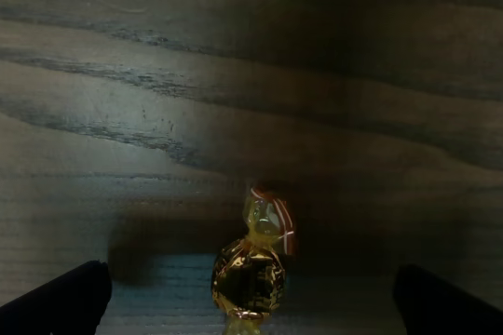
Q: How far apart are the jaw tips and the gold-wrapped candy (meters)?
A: 0.011
